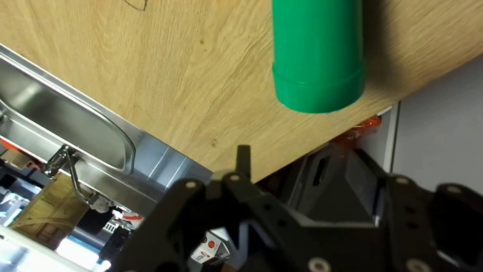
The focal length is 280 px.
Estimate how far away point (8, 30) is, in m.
0.46
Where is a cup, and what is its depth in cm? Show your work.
Position in the image: (317, 57)
Edge pixels: (274, 57), (362, 56)
Span in pixels = sqrt((362 - 274)**2 + (57 - 56)**2) = 88 px
Real span ~ 6.5 cm
Distance from the camera = focal length * real span / span in pixels = 280 * 6.5 / 88 = 20.7 cm
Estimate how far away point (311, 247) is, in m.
0.07
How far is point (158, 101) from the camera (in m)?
0.45
